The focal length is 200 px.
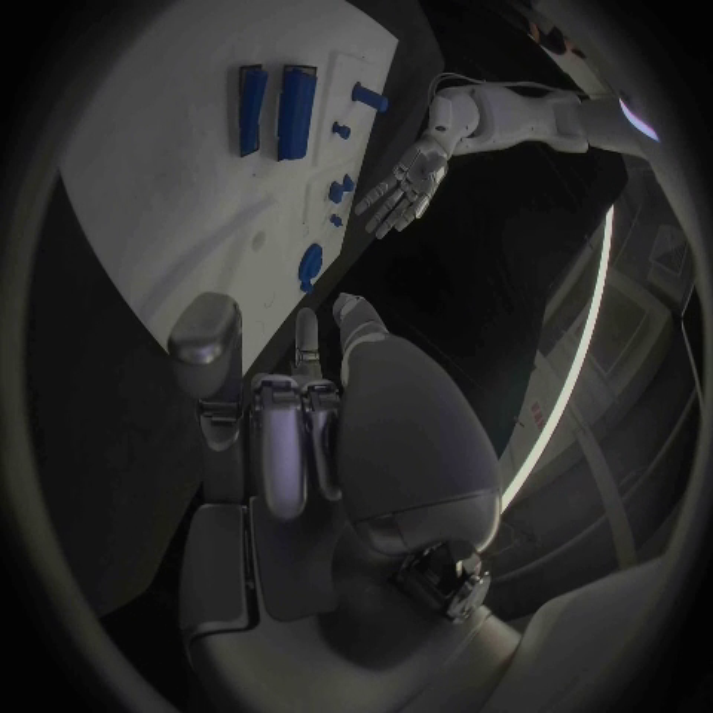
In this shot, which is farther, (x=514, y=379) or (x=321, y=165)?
(x=514, y=379)

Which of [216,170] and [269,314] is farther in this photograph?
[269,314]

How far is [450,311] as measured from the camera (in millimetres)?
863

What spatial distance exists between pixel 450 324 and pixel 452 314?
4.4cm

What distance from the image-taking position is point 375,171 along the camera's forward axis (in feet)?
1.269

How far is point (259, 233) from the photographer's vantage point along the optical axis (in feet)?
0.625

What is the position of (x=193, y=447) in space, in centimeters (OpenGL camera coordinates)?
(-26.4, -12.3, -26.1)

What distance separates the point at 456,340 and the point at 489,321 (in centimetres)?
18.6

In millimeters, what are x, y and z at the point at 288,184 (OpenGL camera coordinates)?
(-71, 156, -190)

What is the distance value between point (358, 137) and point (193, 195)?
0.850 ft

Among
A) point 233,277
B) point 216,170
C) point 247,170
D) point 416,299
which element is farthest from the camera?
point 416,299

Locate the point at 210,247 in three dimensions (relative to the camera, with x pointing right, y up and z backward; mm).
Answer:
(-124, 76, -139)

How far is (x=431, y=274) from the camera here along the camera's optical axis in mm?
816

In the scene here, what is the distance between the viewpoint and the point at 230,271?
0.579 feet

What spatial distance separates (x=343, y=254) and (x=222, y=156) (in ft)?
1.488

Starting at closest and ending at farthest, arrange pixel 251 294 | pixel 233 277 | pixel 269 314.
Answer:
pixel 233 277 → pixel 251 294 → pixel 269 314

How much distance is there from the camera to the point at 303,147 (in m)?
0.135

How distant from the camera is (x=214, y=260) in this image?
0.488 ft

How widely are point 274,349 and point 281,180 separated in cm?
29.8

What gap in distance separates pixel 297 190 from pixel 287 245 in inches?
2.65

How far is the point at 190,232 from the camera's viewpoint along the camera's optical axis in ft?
0.378

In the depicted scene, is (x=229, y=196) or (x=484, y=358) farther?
(x=484, y=358)

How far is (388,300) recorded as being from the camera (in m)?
0.921
